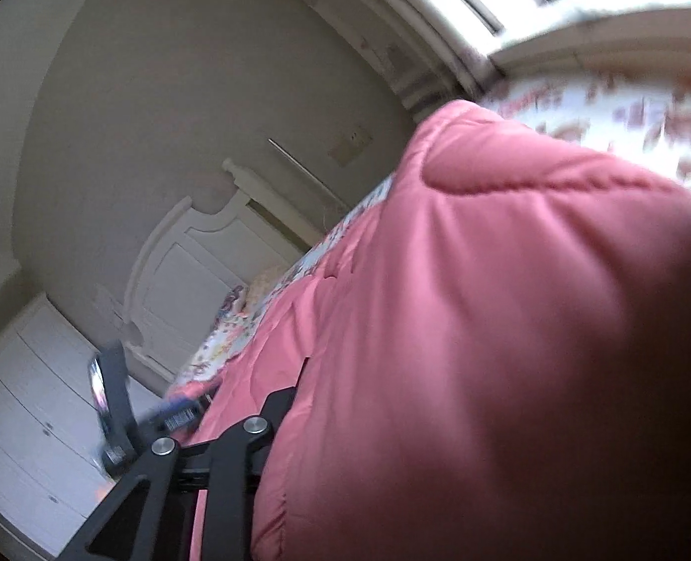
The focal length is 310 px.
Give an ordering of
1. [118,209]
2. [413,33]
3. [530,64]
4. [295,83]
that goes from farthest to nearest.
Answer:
[118,209] > [295,83] > [413,33] > [530,64]

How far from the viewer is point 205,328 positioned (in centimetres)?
156.3

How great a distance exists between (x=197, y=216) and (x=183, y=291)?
43.3cm

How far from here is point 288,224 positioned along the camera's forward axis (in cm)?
126.6

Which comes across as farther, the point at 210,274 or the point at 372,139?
the point at 210,274

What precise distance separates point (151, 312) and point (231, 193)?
0.912m

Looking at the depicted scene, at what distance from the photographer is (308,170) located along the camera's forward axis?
117.3 cm

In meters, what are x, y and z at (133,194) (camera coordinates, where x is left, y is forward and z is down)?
(1.056, 1.223, -0.441)

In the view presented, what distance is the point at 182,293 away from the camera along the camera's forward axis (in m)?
1.465

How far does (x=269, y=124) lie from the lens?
108.4 centimetres

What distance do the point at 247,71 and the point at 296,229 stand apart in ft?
2.337

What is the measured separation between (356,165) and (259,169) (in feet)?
1.296

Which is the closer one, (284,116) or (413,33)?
(413,33)

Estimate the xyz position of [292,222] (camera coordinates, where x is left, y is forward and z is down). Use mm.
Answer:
(223, 1264, -244)

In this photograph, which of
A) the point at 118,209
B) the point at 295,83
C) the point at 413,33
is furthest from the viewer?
the point at 118,209

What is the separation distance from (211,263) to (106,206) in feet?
2.431

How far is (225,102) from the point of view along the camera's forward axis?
1034mm

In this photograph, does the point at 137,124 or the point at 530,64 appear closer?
the point at 530,64

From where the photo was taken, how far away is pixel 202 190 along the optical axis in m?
1.215

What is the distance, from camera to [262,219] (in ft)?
4.165

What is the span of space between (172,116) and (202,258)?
2.291 feet

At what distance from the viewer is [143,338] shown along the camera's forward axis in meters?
1.645

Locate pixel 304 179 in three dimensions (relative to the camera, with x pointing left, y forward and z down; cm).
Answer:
(16.5, 119.1, -40.9)
